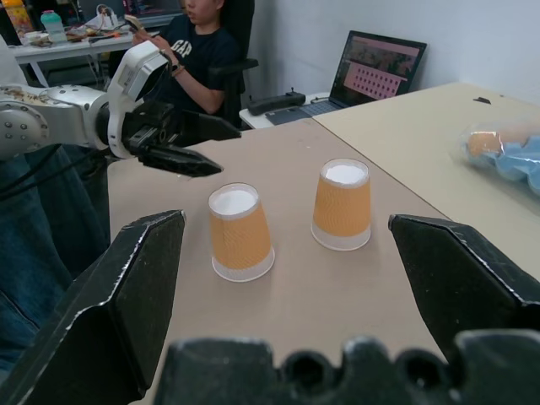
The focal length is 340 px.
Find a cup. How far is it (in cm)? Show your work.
Position in the image: (242, 251)
Edge pixels: (239, 183), (244, 281)
Apparent size = sqrt((244 - 239)**2 + (281 - 183)**2) = 98 px
Actual size ~ 10.3 cm
Depth = focal length * actual size / apparent size = 340 * 10.3 / 98 = 35.7 cm
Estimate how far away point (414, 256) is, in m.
0.090
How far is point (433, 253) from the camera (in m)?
0.080
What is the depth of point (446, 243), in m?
0.075
